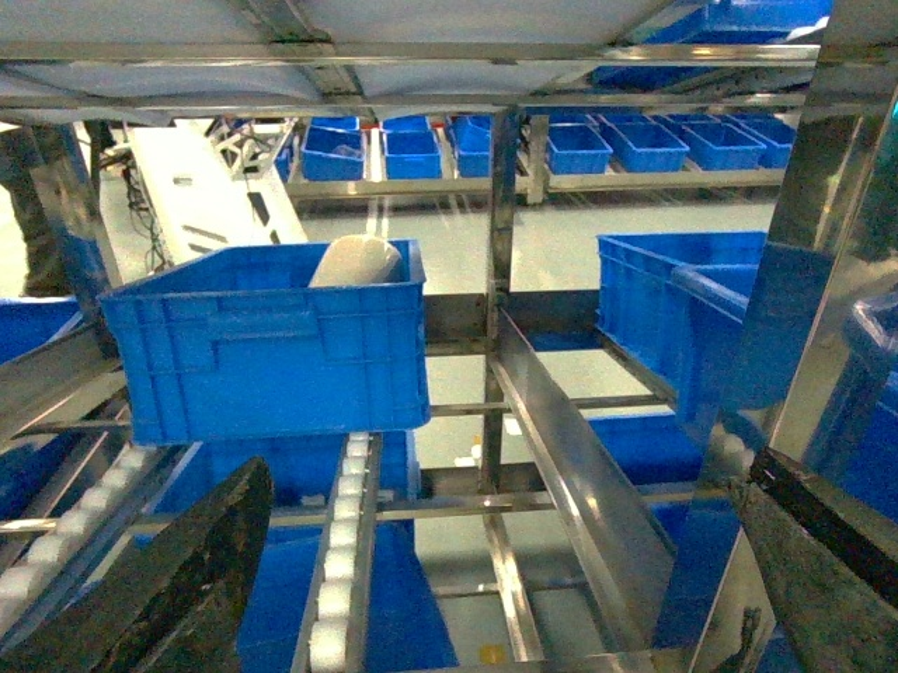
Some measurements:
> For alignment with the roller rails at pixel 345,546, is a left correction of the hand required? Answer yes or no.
Yes
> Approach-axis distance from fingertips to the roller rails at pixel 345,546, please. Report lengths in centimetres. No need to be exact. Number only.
24
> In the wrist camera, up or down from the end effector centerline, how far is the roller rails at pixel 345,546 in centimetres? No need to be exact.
30 down
